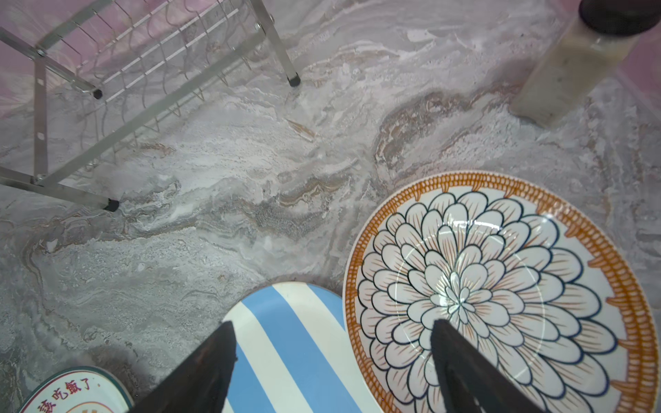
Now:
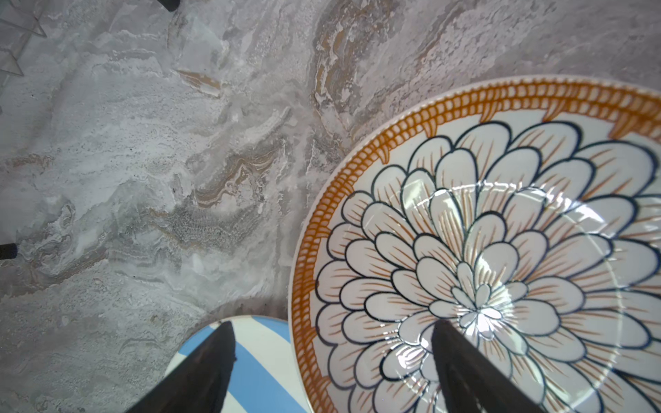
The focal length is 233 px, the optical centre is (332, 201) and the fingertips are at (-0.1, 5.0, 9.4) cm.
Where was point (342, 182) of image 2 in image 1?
[392, 204]
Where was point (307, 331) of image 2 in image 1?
[353, 290]
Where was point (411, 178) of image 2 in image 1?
[429, 214]
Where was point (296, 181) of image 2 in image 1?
[353, 203]
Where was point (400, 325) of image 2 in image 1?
[409, 306]
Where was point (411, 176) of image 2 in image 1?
[429, 212]
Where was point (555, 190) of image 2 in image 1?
[510, 238]
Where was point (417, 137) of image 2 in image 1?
[437, 190]
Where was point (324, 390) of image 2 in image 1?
[357, 331]
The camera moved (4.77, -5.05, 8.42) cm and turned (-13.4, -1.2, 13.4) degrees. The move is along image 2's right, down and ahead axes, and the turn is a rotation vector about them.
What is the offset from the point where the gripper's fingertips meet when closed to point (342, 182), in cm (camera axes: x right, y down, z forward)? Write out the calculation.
Same point in image 1: (392, 204)
Lens distortion: small
Without the rotation = (392, 204) rotated by (13.4, 1.2, -13.4) degrees = (392, 134)
Disparity in x = 392 - 342 = 50 px
Pixels from centre = 392 - 332 = 60 px
Depth = (focal length · move right - pixels from centre · move ahead) / disparity = (233 · 4.77 - 60 · 8.42) / 50 = (1111.41 - 505.2) / 50 = 606.21 / 50 = 12.1 cm
Right of the camera = (x - centre x) · depth / focal length = (342 - 332) · 12.1 / 233 = 0.5 cm
Down from the camera = (y - centre y) · depth / focal length = (182 - 201) · 12.1 / 233 = -1.0 cm
From the fingertips = (right, down, depth) - fingertips = (0.5, -1.0, 12.1) - (-0.1, 5.0, 9.4) = (0.6, -6.0, 2.7) cm
Between the fingers? no
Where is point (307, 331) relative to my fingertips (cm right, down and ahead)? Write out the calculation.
Same point in image 1: (353, 290)
Lens distortion: small
Without the rotation = (353, 290) rotated by (13.4, 1.2, -13.4) degrees = (369, 225)
Disparity in y = 225 - 331 = -106 px
Pixels from centre = 225 - 201 = 24 px
Depth = (focal length · move down - pixels from centre · move ahead) / disparity = (233 · (-5.05) - 24 · 8.42) / (-106) = (-1176.65 - 202.08) / (-106) = -1378.73 / (-106) = 13.0 cm
Right of the camera ≈ -1.4 cm
Down from the camera ≈ 6.8 cm
From the fingertips = (right, down, depth) - fingertips = (-1.4, 6.8, 13.0) - (-0.1, 5.0, 9.4) = (-1.3, 1.8, 3.6) cm
Between the fingers? no
